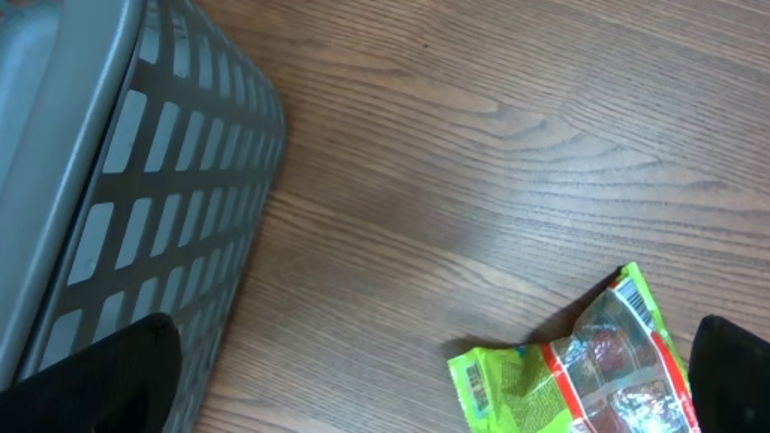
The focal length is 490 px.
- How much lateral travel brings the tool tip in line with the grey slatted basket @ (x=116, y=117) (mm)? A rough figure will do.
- left by 71 mm
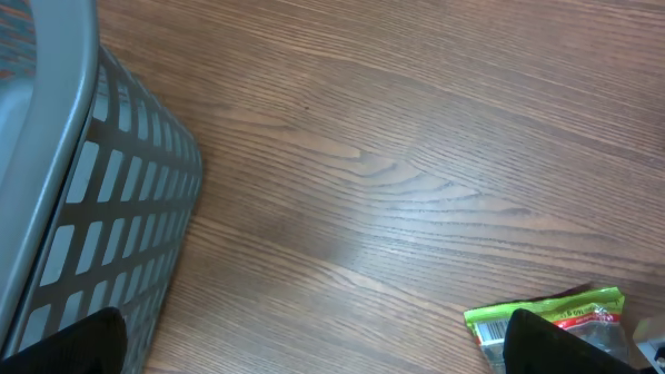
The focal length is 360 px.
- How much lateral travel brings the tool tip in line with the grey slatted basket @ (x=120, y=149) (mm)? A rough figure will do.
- left by 97 mm
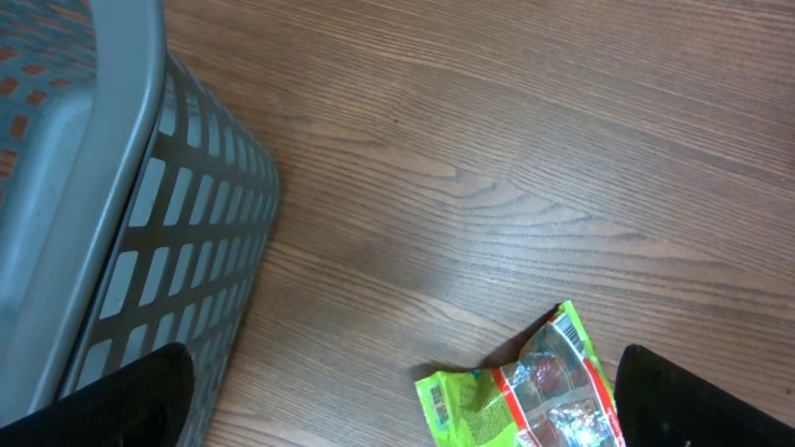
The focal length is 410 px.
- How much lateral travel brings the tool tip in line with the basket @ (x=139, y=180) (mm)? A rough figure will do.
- left by 71 mm
